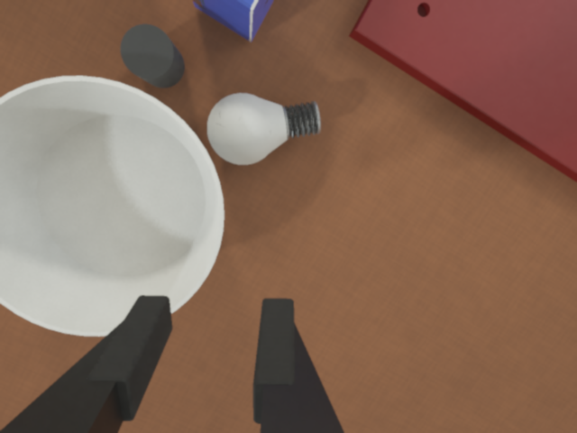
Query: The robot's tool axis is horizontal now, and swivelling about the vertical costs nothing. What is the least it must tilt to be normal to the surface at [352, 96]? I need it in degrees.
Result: 90
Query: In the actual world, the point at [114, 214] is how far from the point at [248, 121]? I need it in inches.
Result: 3
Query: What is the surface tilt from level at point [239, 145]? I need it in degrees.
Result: 27
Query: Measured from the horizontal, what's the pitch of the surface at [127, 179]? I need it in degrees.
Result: 0
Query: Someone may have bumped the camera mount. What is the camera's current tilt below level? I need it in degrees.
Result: 78
